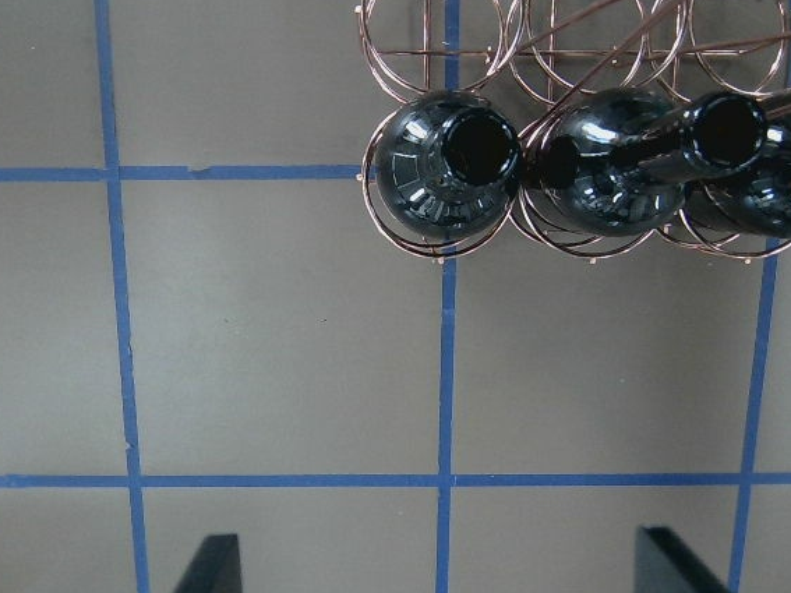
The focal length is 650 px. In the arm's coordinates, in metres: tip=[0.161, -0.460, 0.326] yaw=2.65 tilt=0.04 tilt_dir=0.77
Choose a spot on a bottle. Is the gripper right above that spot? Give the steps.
Bottle: pixel (448, 152)
Going straight down, the gripper lands at: (407, 325)
Gap right in the picture ≈ 0.009 m
Gap up in the picture ≈ 0.101 m
Picture right, in the arm's axes = (cos(yaw), sin(yaw)) = (cos(2.65), sin(2.65)) = (-0.882, 0.472)
Picture up, in the arm's axes = (-sin(yaw), cos(yaw)) = (-0.472, -0.882)
Move = gap right * picture right + gap up * picture up = 0.009 * (-0.882, 0.472) + 0.101 * (-0.472, -0.882) = (-0.056, -0.085) m
Target = tip + move = (0.161, -0.460) + (-0.056, -0.085) = (0.105, -0.545) m
Distance to move = sqrt((-0.056)^2 + (-0.085)^2) = 0.102 m
Lined up (within 0.02 m)? 0.102 >= 0.02, so no
